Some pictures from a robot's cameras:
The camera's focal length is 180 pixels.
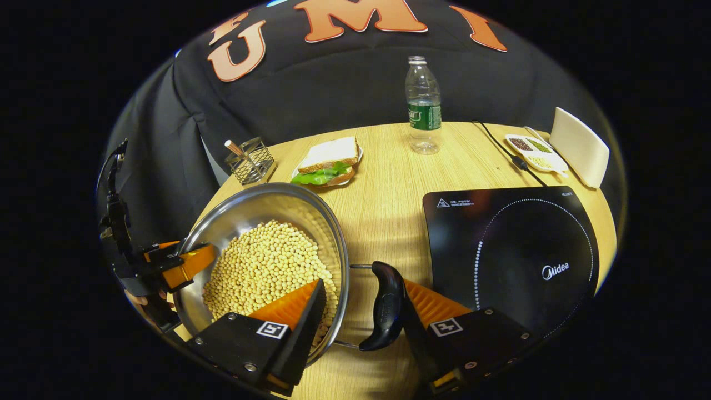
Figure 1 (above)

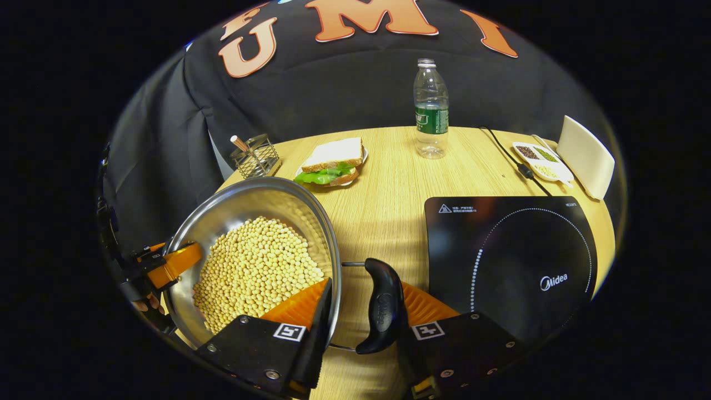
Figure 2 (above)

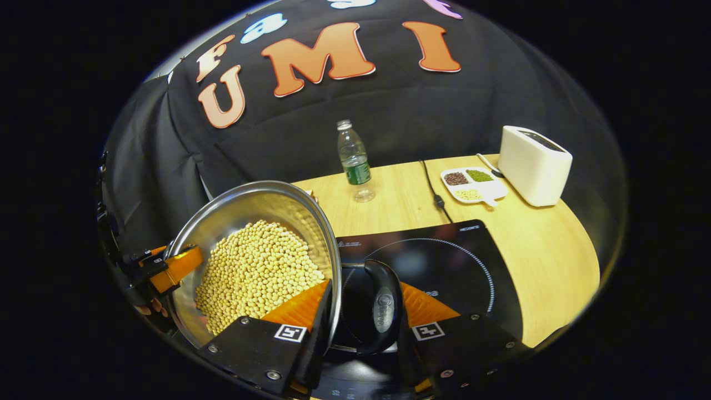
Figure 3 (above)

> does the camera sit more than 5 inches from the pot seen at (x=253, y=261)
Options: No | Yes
Yes
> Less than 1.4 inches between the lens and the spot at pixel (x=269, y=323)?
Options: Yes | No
No
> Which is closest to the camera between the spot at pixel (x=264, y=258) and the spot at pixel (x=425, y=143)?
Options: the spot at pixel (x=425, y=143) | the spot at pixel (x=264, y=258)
the spot at pixel (x=264, y=258)
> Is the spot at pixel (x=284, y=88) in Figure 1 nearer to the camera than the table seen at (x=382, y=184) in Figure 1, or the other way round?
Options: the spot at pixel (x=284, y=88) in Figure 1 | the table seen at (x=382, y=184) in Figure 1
the table seen at (x=382, y=184) in Figure 1
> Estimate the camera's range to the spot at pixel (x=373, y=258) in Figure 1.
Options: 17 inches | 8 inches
8 inches
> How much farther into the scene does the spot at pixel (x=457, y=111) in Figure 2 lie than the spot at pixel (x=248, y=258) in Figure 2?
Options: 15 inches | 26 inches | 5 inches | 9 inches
9 inches
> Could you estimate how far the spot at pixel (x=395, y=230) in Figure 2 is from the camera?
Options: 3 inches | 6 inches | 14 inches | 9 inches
9 inches
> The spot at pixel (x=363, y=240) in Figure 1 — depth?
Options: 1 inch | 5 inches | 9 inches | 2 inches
9 inches
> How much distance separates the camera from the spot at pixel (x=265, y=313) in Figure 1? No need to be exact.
3 inches
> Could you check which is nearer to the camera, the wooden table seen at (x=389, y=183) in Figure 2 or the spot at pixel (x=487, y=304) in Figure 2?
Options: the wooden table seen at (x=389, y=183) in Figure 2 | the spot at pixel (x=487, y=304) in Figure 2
the spot at pixel (x=487, y=304) in Figure 2
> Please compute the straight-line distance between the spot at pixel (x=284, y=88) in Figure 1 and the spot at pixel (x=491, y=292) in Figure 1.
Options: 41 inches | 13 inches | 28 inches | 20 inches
28 inches
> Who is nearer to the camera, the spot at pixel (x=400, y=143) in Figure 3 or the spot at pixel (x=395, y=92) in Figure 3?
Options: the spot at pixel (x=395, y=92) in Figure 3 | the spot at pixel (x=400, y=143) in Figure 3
the spot at pixel (x=395, y=92) in Figure 3
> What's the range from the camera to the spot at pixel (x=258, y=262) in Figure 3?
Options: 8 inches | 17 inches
8 inches
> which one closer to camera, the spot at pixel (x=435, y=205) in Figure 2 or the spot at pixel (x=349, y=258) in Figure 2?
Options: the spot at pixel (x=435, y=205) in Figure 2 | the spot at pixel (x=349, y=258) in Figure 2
the spot at pixel (x=435, y=205) in Figure 2
